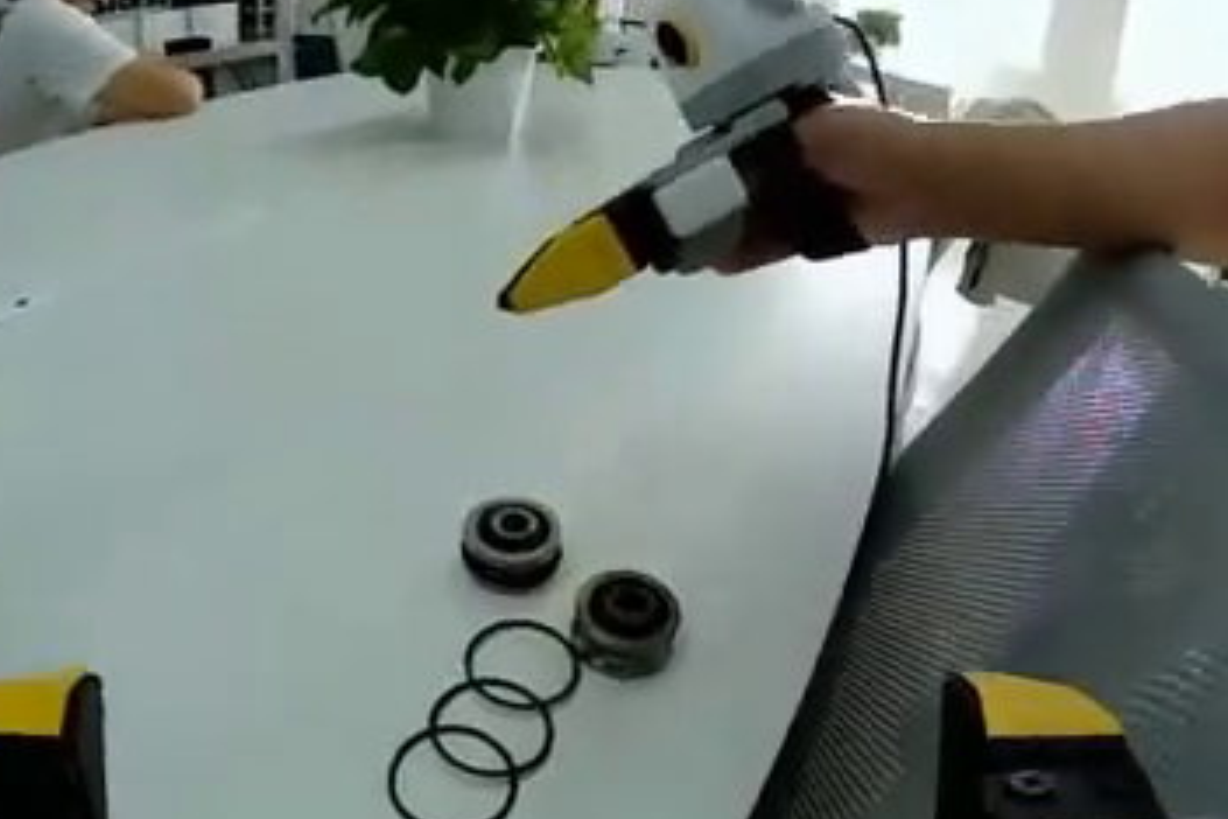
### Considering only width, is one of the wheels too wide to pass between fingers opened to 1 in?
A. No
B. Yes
B. Yes

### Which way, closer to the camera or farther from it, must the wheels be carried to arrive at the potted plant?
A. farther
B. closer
A. farther

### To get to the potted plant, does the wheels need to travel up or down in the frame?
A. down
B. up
B. up

